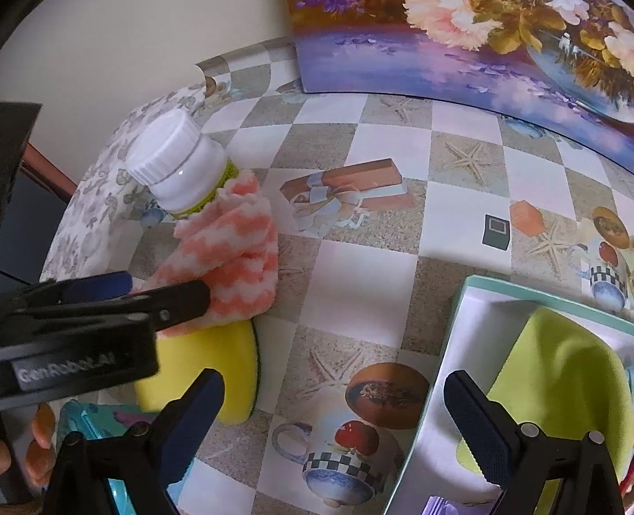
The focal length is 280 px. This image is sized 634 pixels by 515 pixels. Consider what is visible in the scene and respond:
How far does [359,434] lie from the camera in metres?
0.136

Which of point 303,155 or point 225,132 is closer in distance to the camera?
point 303,155

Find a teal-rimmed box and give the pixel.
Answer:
[461, 317]

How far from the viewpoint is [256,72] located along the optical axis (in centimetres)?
30.6

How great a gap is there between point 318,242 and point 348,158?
8.0cm

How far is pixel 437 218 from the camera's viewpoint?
178 mm

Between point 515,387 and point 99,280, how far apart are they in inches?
10.45

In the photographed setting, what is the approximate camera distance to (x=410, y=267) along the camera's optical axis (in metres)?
0.169

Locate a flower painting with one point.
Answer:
[483,44]

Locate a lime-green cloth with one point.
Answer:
(568, 388)

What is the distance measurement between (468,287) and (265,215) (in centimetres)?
11.6

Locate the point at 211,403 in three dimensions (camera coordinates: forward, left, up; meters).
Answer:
(0.088, 0.041, -0.054)

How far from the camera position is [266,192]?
225mm

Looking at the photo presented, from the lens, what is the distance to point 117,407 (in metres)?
0.140

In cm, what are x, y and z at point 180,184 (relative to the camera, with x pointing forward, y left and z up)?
(14.8, 8.2, 4.6)

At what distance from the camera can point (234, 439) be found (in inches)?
5.95

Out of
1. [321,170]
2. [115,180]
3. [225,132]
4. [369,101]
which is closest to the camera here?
[321,170]

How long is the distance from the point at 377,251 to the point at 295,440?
0.134 m

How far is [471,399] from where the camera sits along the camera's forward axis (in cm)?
7.6

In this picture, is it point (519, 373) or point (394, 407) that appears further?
point (394, 407)
